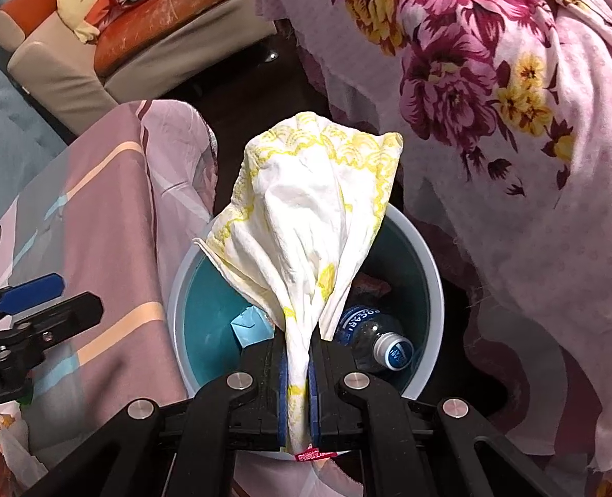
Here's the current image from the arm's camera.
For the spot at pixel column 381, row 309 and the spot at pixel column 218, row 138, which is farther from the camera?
spot at pixel column 218, row 138
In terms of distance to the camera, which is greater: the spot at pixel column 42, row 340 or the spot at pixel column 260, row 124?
spot at pixel column 260, row 124
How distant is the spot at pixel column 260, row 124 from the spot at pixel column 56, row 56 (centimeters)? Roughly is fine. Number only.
79
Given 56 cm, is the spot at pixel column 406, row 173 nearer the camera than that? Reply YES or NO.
YES.
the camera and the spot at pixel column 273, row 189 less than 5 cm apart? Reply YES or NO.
NO.
